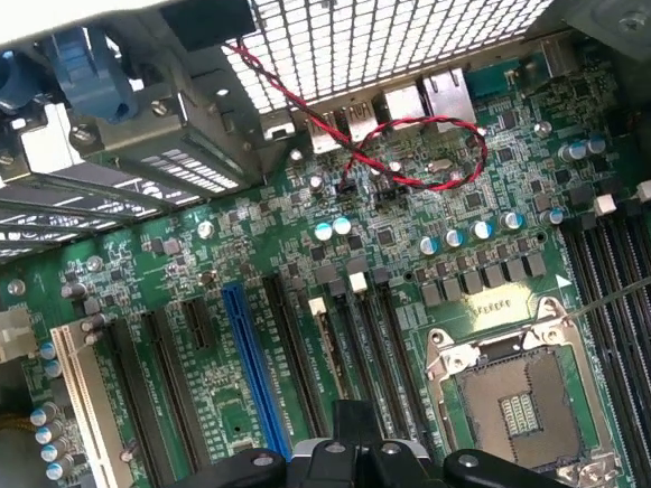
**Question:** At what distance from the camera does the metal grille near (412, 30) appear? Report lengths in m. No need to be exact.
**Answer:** I'd say 0.14 m.

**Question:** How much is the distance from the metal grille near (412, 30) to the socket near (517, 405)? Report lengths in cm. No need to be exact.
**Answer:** Roughly 18 cm.

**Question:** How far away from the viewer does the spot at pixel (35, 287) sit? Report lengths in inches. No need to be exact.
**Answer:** 9 in from the camera.

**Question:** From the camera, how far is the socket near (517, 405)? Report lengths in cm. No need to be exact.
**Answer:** About 21 cm from the camera.

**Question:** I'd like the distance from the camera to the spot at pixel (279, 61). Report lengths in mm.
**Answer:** That's 136 mm.

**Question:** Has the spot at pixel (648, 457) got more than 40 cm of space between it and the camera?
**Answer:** no

